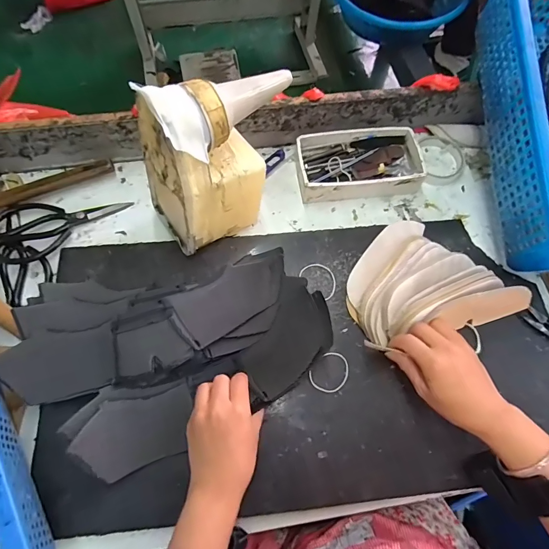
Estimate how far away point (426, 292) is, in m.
0.431
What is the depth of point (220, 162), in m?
0.395
